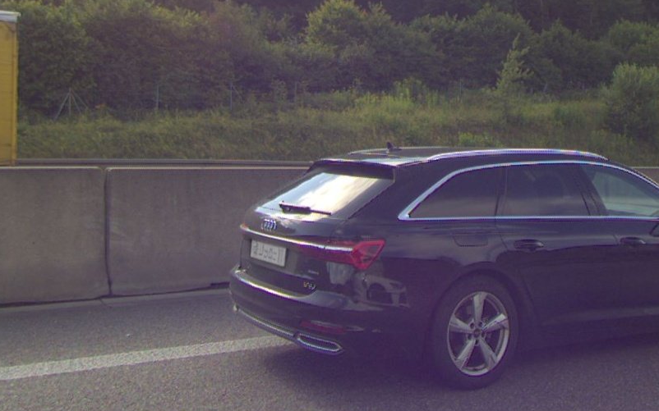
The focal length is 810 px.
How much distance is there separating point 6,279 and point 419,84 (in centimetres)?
3962

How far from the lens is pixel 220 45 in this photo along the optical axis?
1610 inches

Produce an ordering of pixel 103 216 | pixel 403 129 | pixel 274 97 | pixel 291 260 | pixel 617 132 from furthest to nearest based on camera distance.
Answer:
1. pixel 617 132
2. pixel 274 97
3. pixel 403 129
4. pixel 103 216
5. pixel 291 260

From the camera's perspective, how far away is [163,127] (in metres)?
30.8

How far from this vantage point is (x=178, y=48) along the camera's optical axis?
39173 mm

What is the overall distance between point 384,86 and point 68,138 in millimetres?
30383

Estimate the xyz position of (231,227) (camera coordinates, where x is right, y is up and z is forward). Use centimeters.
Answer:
(-62, -13, 511)

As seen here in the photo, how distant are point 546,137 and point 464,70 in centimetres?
1164

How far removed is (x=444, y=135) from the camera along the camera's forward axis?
3716 cm

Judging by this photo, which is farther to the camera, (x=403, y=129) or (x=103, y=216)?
(x=403, y=129)

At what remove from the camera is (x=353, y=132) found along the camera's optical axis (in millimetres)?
35172

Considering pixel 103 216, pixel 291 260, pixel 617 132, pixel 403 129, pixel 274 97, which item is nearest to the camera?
pixel 291 260

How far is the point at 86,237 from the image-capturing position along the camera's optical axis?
7.66m

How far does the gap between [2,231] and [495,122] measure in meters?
35.4

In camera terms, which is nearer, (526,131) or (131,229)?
(131,229)

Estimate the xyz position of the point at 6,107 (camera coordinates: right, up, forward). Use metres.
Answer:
(-6.87, 2.00, 17.10)

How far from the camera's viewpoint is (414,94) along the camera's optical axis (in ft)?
145

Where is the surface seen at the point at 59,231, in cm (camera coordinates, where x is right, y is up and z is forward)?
(-251, -23, 755)

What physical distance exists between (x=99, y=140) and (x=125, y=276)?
22130mm

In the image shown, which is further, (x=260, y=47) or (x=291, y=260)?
(x=260, y=47)

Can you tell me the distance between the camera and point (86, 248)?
7681 mm

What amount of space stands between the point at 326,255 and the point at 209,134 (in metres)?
27.4

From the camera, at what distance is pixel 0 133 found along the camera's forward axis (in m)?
17.1
